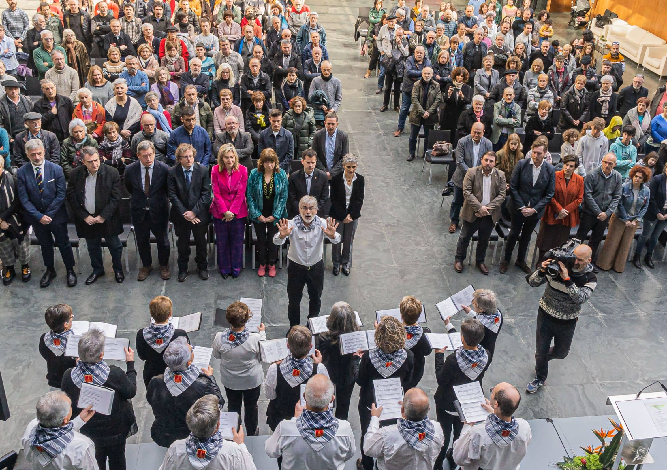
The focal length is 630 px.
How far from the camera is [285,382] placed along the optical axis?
4.60m

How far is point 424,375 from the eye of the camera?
641 cm

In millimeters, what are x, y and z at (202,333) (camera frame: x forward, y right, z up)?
(6780, -1406, -1049)

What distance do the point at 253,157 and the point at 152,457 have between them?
16.8 feet

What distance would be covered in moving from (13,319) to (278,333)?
2.83 metres

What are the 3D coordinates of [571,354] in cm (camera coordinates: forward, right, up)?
(681, 258, -130)

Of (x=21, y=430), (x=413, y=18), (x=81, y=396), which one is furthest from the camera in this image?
(x=413, y=18)

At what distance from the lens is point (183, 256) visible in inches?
297

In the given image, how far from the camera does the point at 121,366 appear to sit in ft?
21.6

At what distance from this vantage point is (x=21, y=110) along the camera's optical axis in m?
8.74

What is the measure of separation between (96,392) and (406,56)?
9.83 meters

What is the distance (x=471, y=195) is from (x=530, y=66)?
5.87 metres

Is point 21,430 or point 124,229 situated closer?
point 21,430

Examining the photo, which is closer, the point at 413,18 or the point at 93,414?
the point at 93,414

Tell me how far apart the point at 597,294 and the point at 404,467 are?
479cm

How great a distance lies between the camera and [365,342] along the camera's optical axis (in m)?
4.83

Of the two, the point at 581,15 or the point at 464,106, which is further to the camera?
the point at 581,15

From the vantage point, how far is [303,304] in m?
7.28

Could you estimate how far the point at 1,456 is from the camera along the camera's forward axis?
4.88 meters

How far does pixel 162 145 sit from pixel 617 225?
5955mm

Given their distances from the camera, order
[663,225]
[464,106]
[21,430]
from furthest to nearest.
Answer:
[464,106] → [663,225] → [21,430]

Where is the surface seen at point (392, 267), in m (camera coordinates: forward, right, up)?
(8.04, 0.76, -0.42)

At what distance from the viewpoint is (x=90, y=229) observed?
7172 millimetres
